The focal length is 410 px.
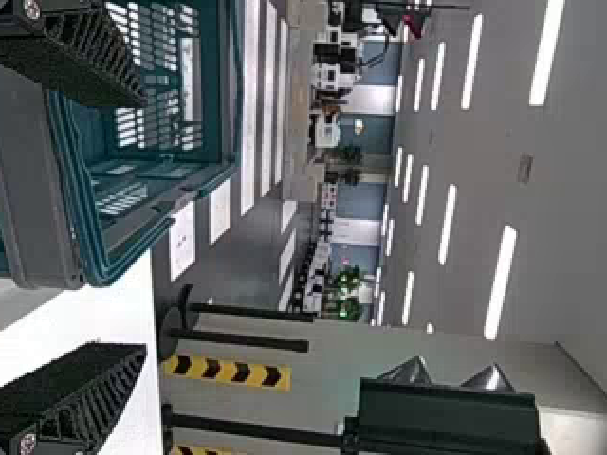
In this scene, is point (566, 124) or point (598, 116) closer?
point (598, 116)

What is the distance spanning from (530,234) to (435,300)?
10.886 feet

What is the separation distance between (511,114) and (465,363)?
2.826 meters

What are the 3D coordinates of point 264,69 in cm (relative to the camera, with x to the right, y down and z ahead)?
(-43.7, -178.5, 460.9)

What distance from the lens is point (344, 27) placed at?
910.3cm

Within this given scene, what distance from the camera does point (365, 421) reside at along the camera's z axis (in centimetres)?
170.0

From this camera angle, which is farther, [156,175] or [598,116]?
[598,116]

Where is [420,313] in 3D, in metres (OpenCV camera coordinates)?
(2.156, 1.597, 7.623)

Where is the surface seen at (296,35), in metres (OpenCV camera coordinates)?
(-0.103, -3.012, 6.389)

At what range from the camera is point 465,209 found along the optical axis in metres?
5.641

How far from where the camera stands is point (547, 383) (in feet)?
8.384

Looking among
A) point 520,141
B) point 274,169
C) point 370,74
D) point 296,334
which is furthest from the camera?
point 370,74

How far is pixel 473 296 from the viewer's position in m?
4.977

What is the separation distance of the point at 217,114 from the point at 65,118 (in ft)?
0.924

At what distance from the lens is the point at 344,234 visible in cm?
1289.4

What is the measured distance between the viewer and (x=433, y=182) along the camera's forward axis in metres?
7.746

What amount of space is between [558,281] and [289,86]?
470.7 cm

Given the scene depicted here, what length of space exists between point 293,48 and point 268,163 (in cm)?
220.8

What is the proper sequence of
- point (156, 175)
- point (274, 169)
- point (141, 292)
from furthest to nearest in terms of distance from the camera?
point (274, 169) → point (141, 292) → point (156, 175)

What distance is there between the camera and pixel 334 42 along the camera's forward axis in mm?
8409

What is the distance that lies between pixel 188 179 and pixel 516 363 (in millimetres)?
2981

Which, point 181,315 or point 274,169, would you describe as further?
point 274,169

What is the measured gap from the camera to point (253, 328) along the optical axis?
122.24 inches
